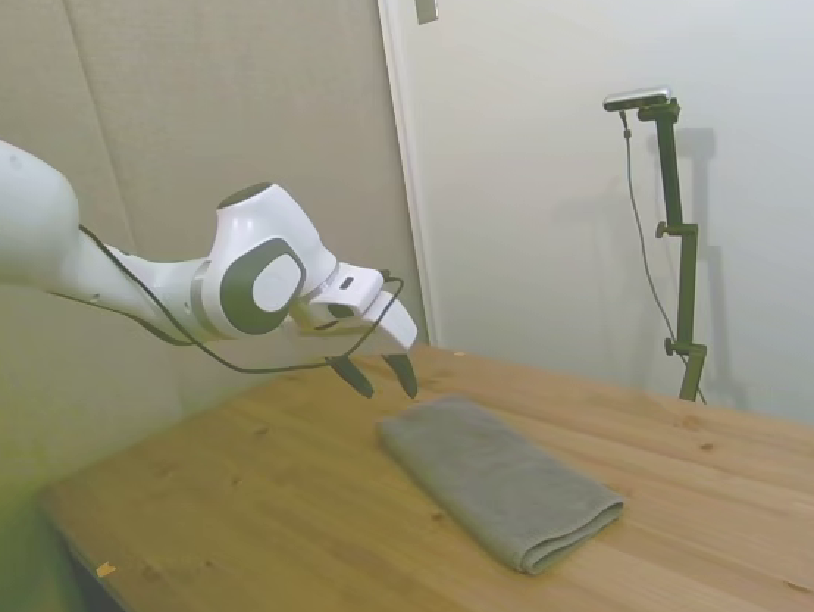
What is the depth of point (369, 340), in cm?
72.9
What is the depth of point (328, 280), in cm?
69.1
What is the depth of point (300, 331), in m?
0.78
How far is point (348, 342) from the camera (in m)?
0.75
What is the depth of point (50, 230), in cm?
43.7
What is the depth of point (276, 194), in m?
0.65
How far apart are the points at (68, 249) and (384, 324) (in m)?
0.33
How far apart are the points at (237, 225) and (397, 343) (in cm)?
23.2
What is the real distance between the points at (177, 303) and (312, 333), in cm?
19.6
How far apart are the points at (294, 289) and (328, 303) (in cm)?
6.2
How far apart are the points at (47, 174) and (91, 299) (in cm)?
17.0
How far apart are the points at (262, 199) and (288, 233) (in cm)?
4.7
